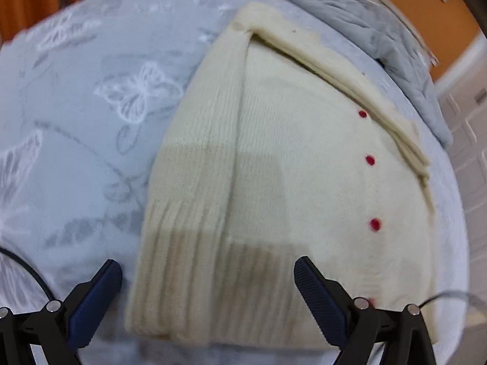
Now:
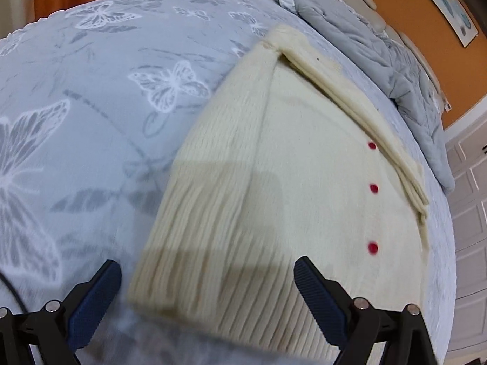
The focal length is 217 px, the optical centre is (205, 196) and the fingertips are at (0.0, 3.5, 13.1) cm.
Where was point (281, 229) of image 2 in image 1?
[275, 226]
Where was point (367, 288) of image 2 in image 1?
[372, 268]
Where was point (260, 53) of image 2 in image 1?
[230, 36]
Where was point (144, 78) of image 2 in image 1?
[111, 90]
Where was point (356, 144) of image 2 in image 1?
[346, 116]
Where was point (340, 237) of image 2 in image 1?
[339, 222]
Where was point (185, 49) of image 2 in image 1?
[150, 49]
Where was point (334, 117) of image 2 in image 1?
[319, 91]
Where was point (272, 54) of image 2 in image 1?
[243, 36]
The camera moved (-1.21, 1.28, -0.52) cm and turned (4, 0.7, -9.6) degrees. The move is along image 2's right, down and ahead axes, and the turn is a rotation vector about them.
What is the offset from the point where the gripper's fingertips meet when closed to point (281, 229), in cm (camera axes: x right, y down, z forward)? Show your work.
Same point in image 1: (275, 226)
Lens distortion: small
With the camera's turn undone = (275, 226) rotated by (-4, -0.7, 9.6) degrees = (266, 253)
Shift in y = 253 - 229 = 24 px
Pixels from centre = 253 - 196 = 57 px
Depth = (focal length · move down - pixels from centre · move ahead) / shift = (217 · 1.28 - 57 · (-0.52)) / 24 = (277.76 - (-29.64)) / 24 = 307.4 / 24 = 12.8 cm
Right of the camera ≈ 4.7 cm
Down from the camera ≈ 2.0 cm
Offset = (right, down, depth) - fingertips = (4.7, 2.0, 12.8) - (0.0, 3.5, 13.1) = (4.7, -1.5, -0.3) cm
Between the fingers? maybe
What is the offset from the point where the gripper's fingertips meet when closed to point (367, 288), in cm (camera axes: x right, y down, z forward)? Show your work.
Same point in image 1: (372, 268)
Lens distortion: large, but it has little effect on this depth
With the camera's turn undone = (372, 268) rotated by (-4, -0.7, 9.6) degrees = (357, 312)
Shift in y = 312 - 288 = 24 px
Pixels from centre = 312 - 196 = 116 px
Depth = (focal length · move down - pixels from centre · move ahead) / shift = (217 · 1.28 - 116 · (-0.52)) / 24 = (277.76 - (-60.32)) / 24 = 338.08 / 24 = 14.1 cm
Right of the camera ≈ 14.5 cm
Down from the camera ≈ 8.2 cm
Offset = (right, down, depth) - fingertips = (14.5, 8.2, 14.1) - (0.0, 3.5, 13.1) = (14.5, 4.7, 1.0) cm
Between the fingers? no
